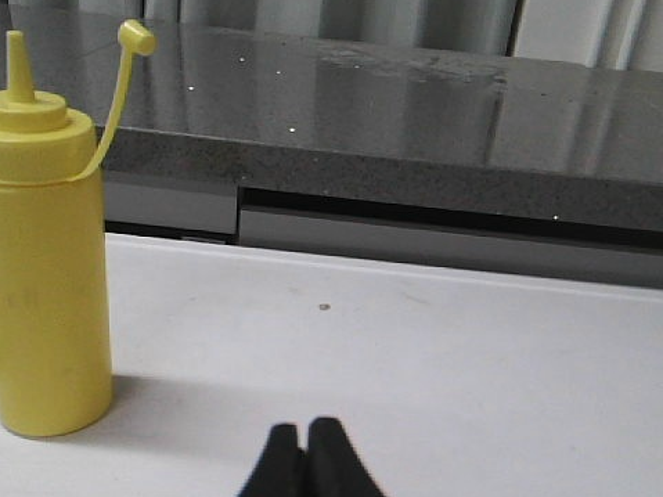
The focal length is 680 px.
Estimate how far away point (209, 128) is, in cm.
57.3
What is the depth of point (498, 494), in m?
0.358
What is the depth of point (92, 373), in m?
0.363
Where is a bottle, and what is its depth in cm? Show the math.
Position in the image: (36, 290)
Edges: (11, 431), (52, 93)
Apparent size = √((52 − 11)² + (431 − 93)²) = 340 px
Actual size ≈ 17.5 cm
Distance = focal length × actual size ÷ apparent size = 680 × 17.5 ÷ 340 = 35.0 cm
